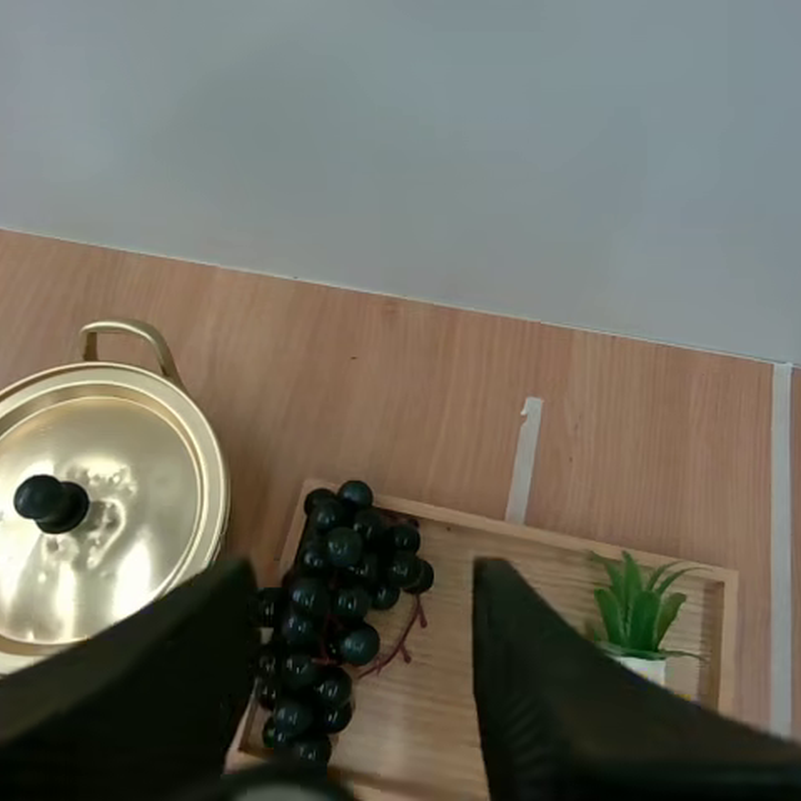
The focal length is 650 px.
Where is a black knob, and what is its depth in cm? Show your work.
Location: (50, 501)
Edge pixels: (23, 482), (80, 521)
Size in the image = √((80 − 23)² + (521 − 482)²) = 69 px
Real size ≈ 3.4 cm
Distance from the camera = focal length × real size / size in the image = 650 × 3.4 / 69 = 32.0 cm
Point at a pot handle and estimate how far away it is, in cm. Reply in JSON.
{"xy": [139, 329], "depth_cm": 36.4}
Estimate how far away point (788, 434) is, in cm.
43.0
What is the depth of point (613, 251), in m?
0.378
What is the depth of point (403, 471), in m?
0.426
